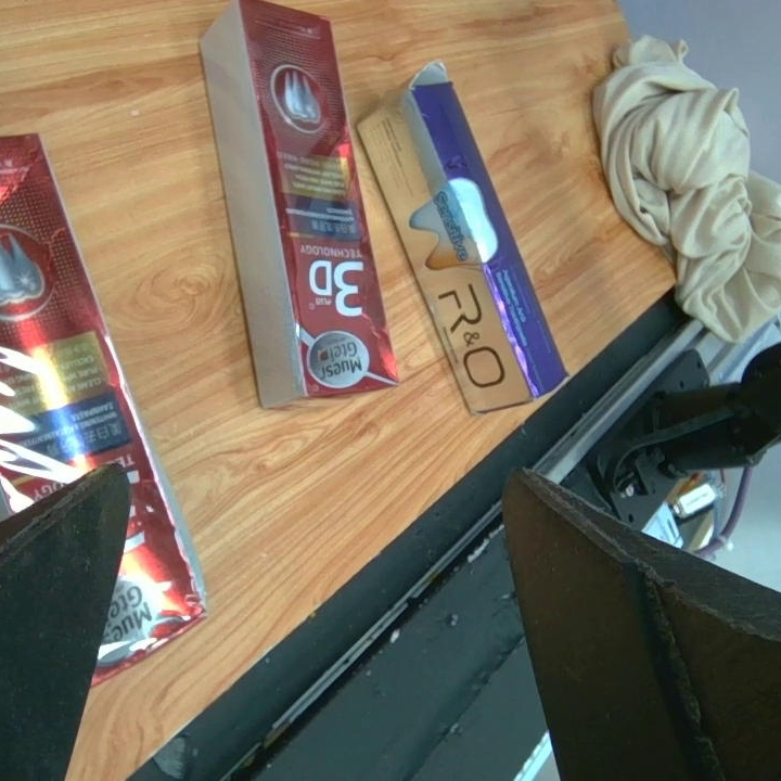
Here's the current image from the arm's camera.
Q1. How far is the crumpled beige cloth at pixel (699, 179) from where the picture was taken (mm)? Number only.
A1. 548

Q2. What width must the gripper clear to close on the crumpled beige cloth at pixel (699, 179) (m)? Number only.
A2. 0.109

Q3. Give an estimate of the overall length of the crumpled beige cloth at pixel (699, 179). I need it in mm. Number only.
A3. 277

